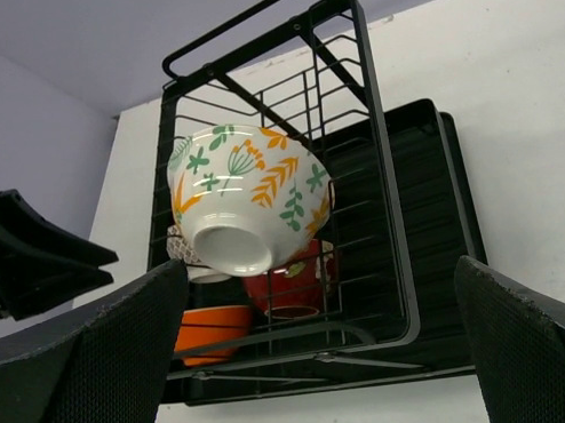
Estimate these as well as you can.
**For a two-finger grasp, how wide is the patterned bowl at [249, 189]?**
Roughly 3.9 inches.

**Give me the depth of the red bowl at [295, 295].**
It's 18.3 inches away.

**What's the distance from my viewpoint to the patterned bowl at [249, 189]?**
The patterned bowl at [249, 189] sits about 10.4 inches away.

